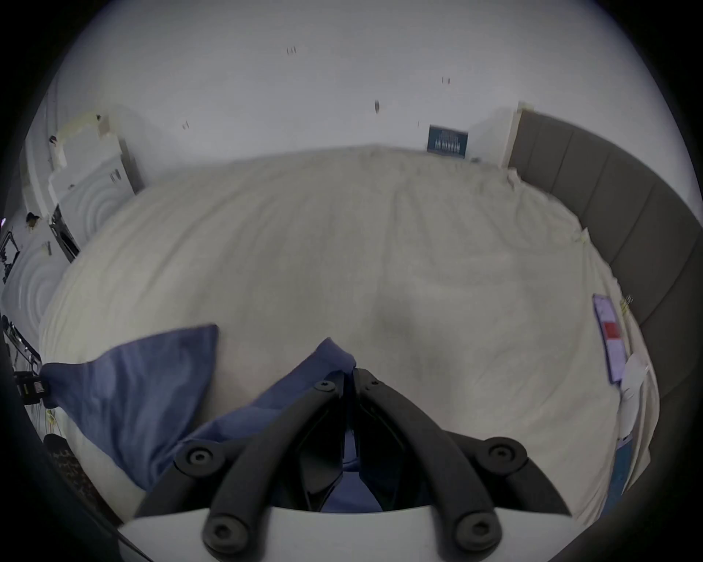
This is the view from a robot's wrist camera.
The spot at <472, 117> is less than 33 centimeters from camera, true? No.
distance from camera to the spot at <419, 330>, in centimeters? 22
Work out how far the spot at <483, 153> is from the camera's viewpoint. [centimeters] 71
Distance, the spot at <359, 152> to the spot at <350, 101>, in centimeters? 27
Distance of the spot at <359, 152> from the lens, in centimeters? 65
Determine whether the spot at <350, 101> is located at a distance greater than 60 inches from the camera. No.
